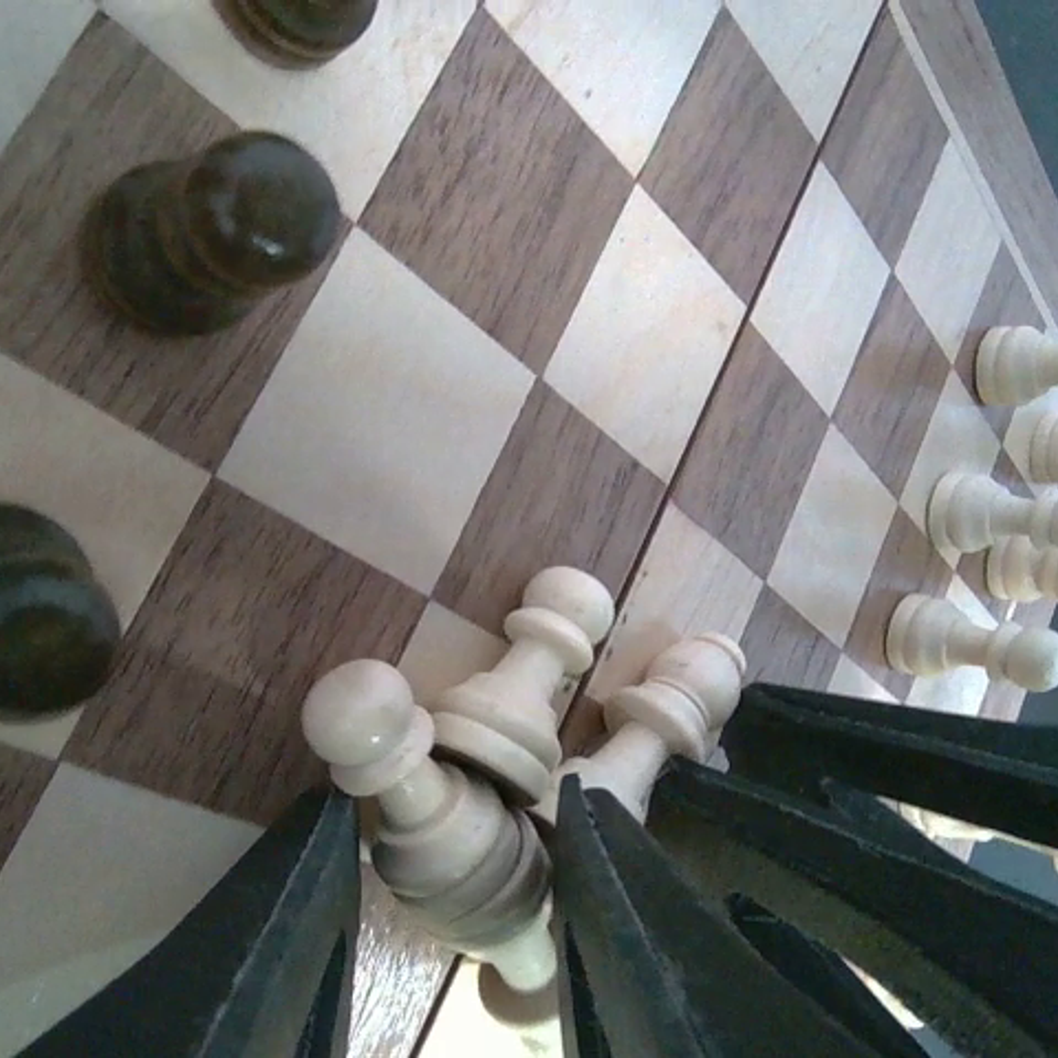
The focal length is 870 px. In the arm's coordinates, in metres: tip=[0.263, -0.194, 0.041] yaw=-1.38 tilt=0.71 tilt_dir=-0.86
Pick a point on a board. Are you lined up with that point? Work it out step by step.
Board: at (666, 276)
Where the gripper would land if lowered straight down: (458, 833)
Error right in the picture ≈ 0.041 m
Error up in the picture ≈ 0.065 m
Picture right, in the arm's axes = (cos(yaw), sin(yaw)) = (cos(-1.38), sin(-1.38)) = (0.190, -0.982)
Picture up, in the arm's axes = (-sin(yaw), cos(yaw)) = (0.982, 0.190)
Move = error right · picture right + error up · picture up = 0.041 · (0.190, -0.982) + 0.065 · (0.982, 0.190) = (0.072, -0.028) m
Goal = tip + move = (0.263, -0.194) + (0.072, -0.028) = (0.335, -0.222) m
Length of the move = √(0.072² + (-0.028)²) = 0.077 m
Lined up (within 0.02 m)? 0.077 ≥ 0.02, so no
